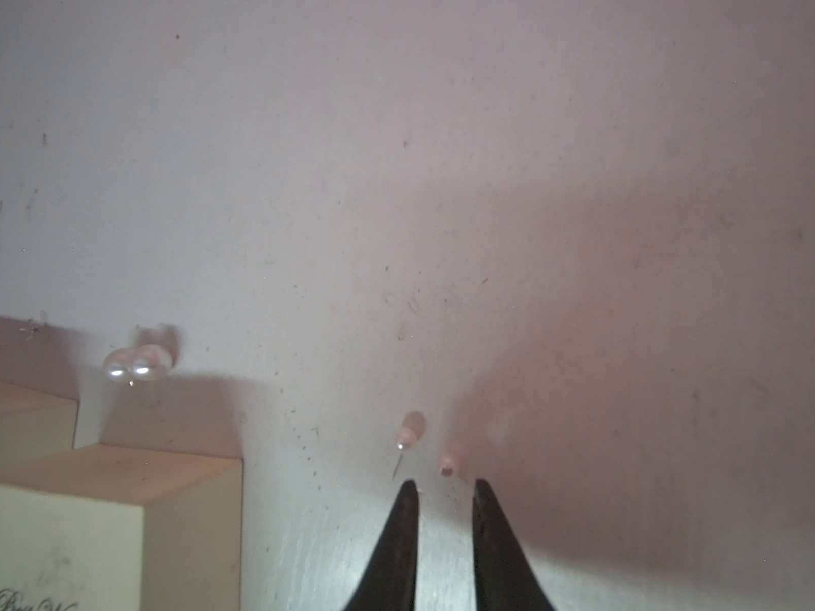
Estimate the gripper-frame move that brings the fingertips to the box at column 104, row 527. Give it in centimetres. No need to be exact.
Answer:
Left 10 cm, then down 1 cm, then back 0 cm.
